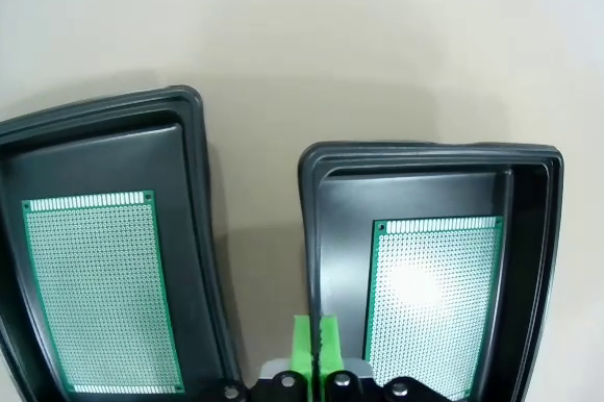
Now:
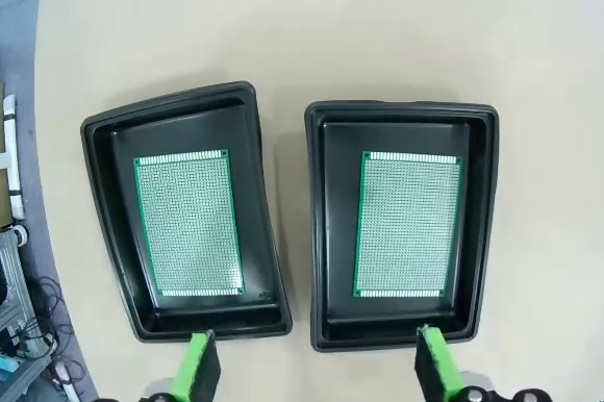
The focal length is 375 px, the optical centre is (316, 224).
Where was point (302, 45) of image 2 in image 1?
[272, 41]
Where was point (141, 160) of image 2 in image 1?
[32, 204]
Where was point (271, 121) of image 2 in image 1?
[221, 150]
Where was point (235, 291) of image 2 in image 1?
[172, 388]
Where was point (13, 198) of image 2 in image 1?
out of view
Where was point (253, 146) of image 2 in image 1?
[198, 189]
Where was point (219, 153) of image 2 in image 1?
[140, 197]
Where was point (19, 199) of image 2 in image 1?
out of view
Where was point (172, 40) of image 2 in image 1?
[86, 26]
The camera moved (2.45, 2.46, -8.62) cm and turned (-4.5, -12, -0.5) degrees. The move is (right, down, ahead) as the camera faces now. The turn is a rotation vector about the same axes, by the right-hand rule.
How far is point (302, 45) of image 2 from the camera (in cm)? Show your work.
Match in image 1: (272, 41)
Lens distortion: too large to triangulate
Estimated depth ≈ 25.4 cm
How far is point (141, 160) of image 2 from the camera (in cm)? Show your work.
Match in image 1: (32, 204)
Lens distortion: too large to triangulate
Estimated depth ≈ 27.0 cm
